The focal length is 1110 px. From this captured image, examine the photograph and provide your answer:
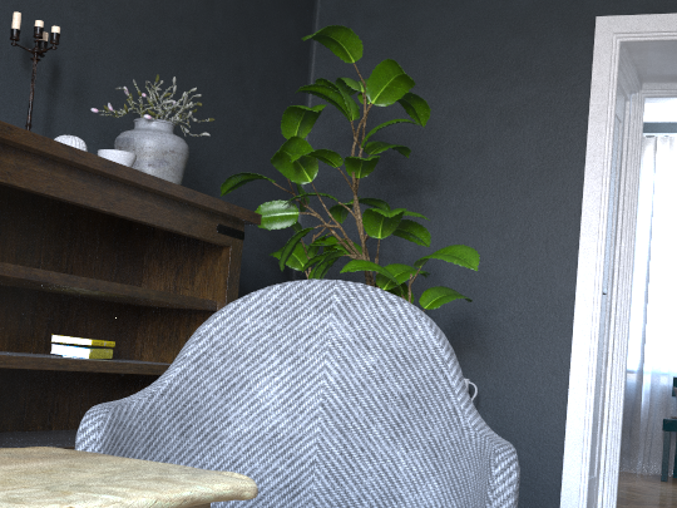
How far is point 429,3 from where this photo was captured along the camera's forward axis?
5260mm

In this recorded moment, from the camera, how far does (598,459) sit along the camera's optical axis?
17.9 feet

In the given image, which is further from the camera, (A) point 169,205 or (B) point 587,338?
(B) point 587,338

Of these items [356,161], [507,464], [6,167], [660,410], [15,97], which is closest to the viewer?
[507,464]

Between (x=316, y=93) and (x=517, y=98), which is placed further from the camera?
(x=517, y=98)

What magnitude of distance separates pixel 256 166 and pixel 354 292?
3.09m

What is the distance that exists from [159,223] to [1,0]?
2.66ft

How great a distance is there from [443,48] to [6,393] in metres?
2.75

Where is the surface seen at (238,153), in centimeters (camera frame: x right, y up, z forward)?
(-43, 43, 479)

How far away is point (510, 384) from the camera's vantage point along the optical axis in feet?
16.1

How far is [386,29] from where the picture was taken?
210 inches

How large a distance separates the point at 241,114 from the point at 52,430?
178cm

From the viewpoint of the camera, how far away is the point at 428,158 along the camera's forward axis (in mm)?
5168

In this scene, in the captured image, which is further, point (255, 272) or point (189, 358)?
point (255, 272)

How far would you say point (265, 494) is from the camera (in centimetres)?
184

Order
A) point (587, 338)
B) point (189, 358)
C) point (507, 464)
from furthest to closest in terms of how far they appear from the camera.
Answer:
point (587, 338) → point (189, 358) → point (507, 464)

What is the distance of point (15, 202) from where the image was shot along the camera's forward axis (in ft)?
11.0

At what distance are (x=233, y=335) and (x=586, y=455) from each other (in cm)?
319

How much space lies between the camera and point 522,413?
4.86 metres

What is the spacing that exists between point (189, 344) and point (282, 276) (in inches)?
135

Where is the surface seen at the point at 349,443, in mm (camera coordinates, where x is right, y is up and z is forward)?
(18, -316, 1846)

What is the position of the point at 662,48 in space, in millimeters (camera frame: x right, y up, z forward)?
(1480, 938, 5135)

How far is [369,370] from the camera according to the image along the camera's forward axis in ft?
6.12
